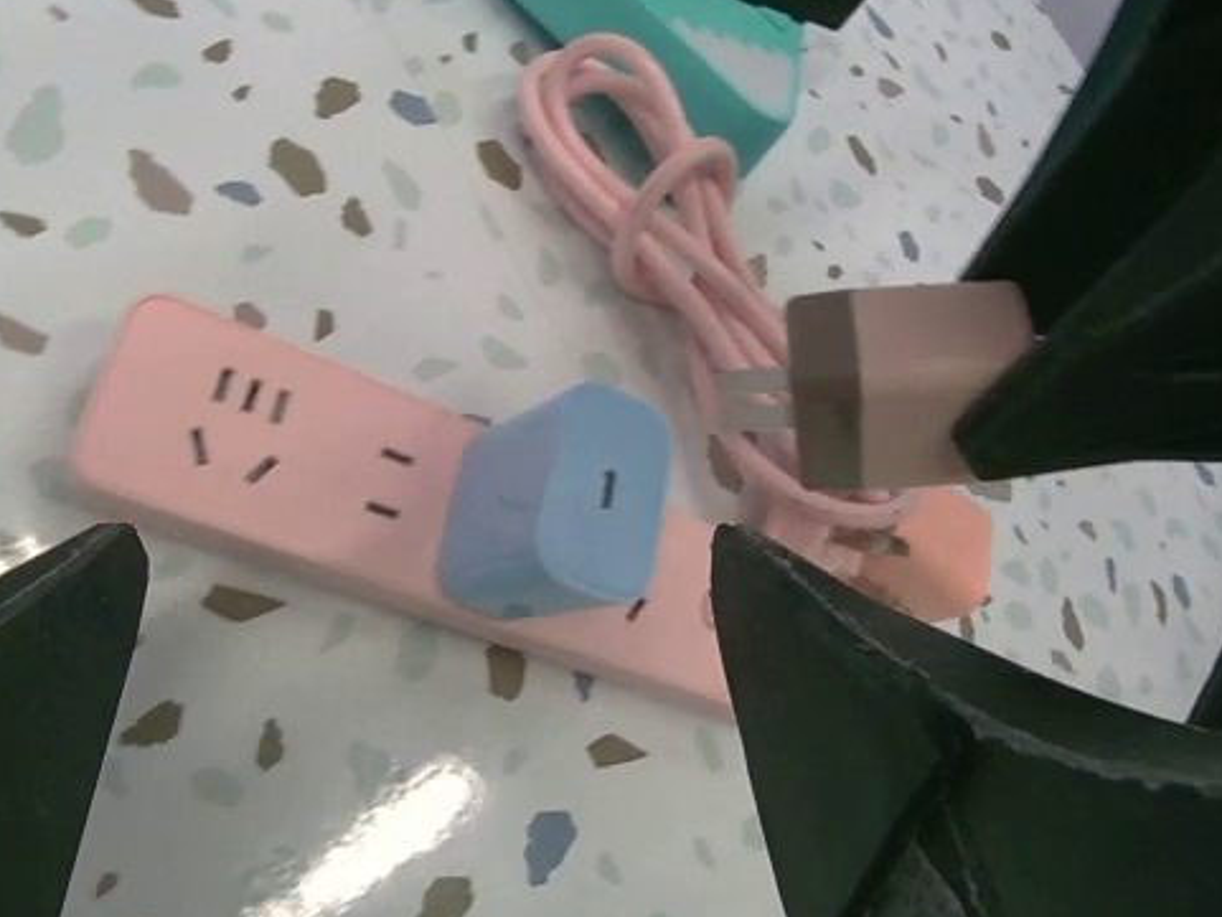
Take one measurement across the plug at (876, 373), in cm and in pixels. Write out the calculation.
Actual span ≈ 4.1 cm
Opposite edges: (871, 288), (883, 488)
Span in pixels = √((883 - 871)² + (488 - 288)²) = 200 px
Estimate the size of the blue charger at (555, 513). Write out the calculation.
Actual span ≈ 4.7 cm
Opposite edges: (537, 615), (578, 387)
Span in pixels = √((578 - 537)² + (615 - 387)²) = 232 px
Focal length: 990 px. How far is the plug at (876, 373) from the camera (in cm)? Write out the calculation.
Distance = focal length × actual span / span in pixels = 990 × 4.1 / 200 = 20.3 cm
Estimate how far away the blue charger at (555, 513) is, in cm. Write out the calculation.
Distance = focal length × actual span / span in pixels = 990 × 4.7 / 232 = 20.1 cm
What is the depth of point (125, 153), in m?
0.25
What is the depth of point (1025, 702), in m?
0.08
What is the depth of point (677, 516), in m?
0.26
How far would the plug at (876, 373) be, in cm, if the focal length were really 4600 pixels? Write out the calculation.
Distance = focal length × actual span / span in pixels = 4600 × 4.1 / 200 = 94.3 cm
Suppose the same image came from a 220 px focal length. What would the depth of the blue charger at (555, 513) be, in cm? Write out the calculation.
Distance = focal length × actual span / span in pixels = 220 × 4.7 / 232 = 4.5 cm
